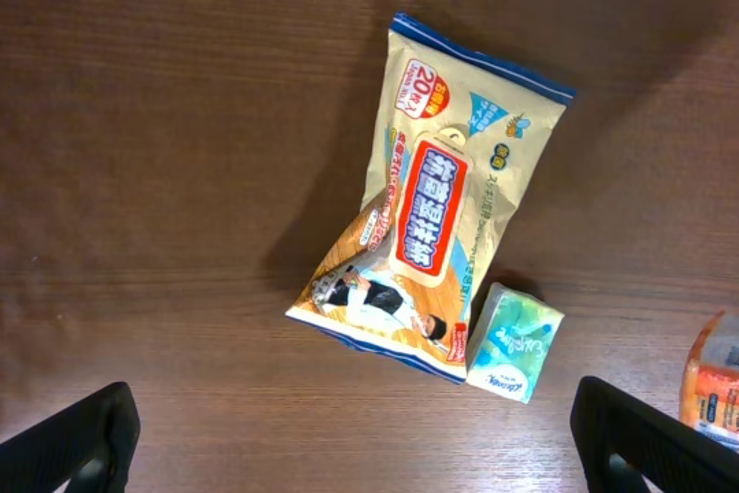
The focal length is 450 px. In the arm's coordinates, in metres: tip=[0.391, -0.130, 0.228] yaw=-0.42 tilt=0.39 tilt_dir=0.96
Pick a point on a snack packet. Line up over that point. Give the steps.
Snack packet: at (471, 111)
Where the gripper would land: (332, 278)
Gap right in the picture ≈ 0.093 m
Gap up in the picture ≈ 0.111 m
Picture right, in the arm's axes = (cos(yaw), sin(yaw)) = (cos(-0.42), sin(-0.42)) = (0.913, -0.408)
Picture up, in the arm's axes = (-sin(yaw), cos(yaw)) = (0.408, 0.913)
Move = gap right × picture right + gap up × picture up = 0.093 × (0.913, -0.408) + 0.111 × (0.408, 0.913) = (0.130, 0.063) m
Target = tip + move = (0.391, -0.130) + (0.130, 0.063) = (0.521, -0.067) m
Length of the move = √(0.130² + 0.063²) = 0.144 m
Lined up before moving (within 0.02 m)? 0.144 ≥ 0.02, so no
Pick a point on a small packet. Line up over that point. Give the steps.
Small packet: at (516, 327)
Where the gripper would land: (332, 278)
Gap right in the picture ≈ 0.132 m
Gap up in the picture ≈ -0.038 m
Picture right, in the arm's axes = (cos(yaw), sin(yaw)) = (cos(-0.42), sin(-0.42)) = (0.913, -0.408)
Picture up, in the arm's axes = (-sin(yaw), cos(yaw)) = (0.408, 0.913)
Move = gap right × picture right + gap up × picture up = 0.132 × (0.913, -0.408) + (-0.038) × (0.408, 0.913) = (0.105, -0.089) m
Target = tip + move = (0.391, -0.130) + (0.105, -0.089) = (0.496, -0.219) m
Length of the move = √(0.105² + (-0.089)²) = 0.138 m
Lined up before moving (within 0.02 m)? 0.138 ≥ 0.02, so no
